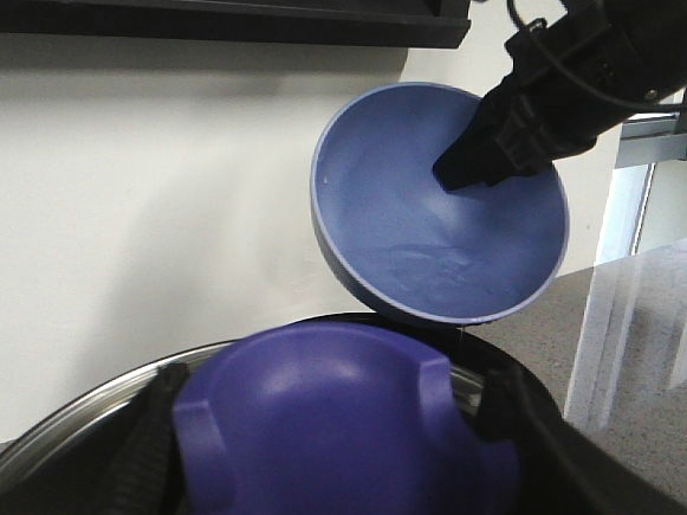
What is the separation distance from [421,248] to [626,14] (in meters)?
0.162

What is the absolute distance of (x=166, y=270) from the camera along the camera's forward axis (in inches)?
18.84

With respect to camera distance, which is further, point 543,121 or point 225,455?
point 543,121

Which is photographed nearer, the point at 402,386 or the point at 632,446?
the point at 402,386

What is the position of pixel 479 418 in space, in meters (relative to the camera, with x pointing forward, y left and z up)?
(0.105, -0.024, -0.029)

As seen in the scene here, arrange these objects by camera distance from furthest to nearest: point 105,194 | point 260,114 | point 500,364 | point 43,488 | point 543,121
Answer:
point 260,114, point 105,194, point 500,364, point 543,121, point 43,488

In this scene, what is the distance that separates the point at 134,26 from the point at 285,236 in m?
0.233

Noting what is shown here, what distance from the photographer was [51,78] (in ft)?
1.257

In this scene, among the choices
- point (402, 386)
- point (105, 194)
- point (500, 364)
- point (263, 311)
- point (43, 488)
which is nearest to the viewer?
point (43, 488)

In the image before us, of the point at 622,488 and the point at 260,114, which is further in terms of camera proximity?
the point at 260,114

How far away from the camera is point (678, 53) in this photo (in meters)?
0.260

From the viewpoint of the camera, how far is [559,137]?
293mm

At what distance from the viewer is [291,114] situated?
490mm

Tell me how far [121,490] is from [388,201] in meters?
0.300

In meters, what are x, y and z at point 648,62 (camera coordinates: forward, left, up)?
(0.268, -0.140, 0.090)

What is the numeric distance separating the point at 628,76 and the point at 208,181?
313 mm

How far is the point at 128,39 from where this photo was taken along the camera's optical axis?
40.1 centimetres

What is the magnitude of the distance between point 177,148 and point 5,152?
0.377 feet

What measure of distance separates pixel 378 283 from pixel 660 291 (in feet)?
1.929

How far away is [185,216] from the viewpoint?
470 millimetres

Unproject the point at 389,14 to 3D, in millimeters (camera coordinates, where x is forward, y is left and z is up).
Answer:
(436, -35, 182)

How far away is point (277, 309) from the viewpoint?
55.5 cm

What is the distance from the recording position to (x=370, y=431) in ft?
0.331
